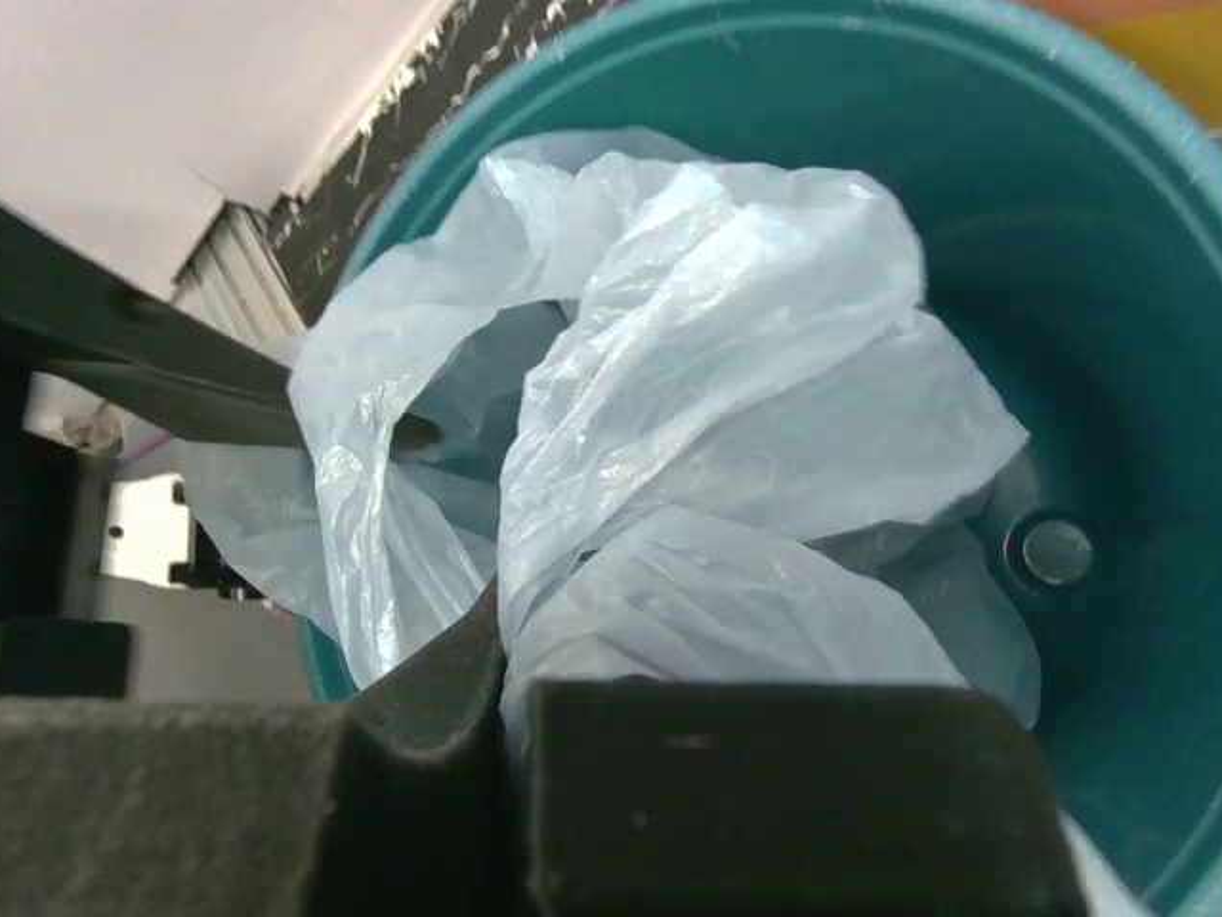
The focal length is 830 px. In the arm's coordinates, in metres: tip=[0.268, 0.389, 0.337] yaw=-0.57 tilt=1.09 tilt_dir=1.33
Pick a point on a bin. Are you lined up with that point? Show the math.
Bin: pixel (1125, 300)
Where the gripper would land, going straight down: (663, 564)
Offset right in the image ≈ 0.097 m
Offset up in the image ≈ 0.058 m
Image right, in the arm's axes = (cos(yaw), sin(yaw)) = (cos(-0.57), sin(-0.57)) = (0.842, -0.540)
Image up, in the arm's axes = (-sin(yaw), cos(yaw)) = (0.540, 0.842)
Move = offset right × image right + offset up × image up = 0.097 × (0.842, -0.540) + 0.058 × (0.540, 0.842) = (0.113, -0.004) m
Target = tip + move = (0.268, 0.389) + (0.113, -0.004) = (0.381, 0.385) m
Distance to move = √(0.113² + (-0.004)²) = 0.113 m
Lined up (within 0.02 m)? 0.113 ≥ 0.02, so no
